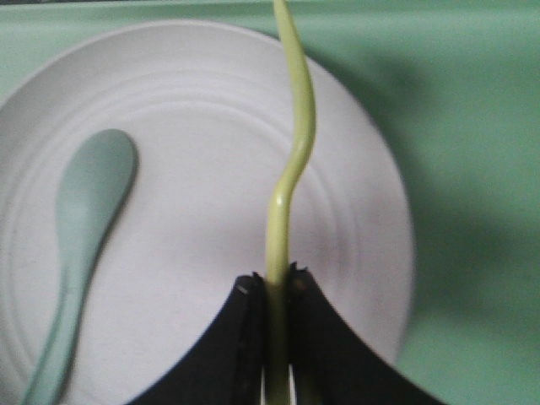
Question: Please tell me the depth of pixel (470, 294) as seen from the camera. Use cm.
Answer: approx. 19.5 cm

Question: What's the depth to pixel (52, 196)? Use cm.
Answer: approx. 22.1 cm

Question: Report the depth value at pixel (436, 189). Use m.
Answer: approx. 0.200 m

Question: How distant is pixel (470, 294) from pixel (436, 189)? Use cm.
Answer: approx. 5.1 cm

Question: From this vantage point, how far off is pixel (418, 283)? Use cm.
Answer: approx. 19.9 cm

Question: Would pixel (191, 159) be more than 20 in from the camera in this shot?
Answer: no

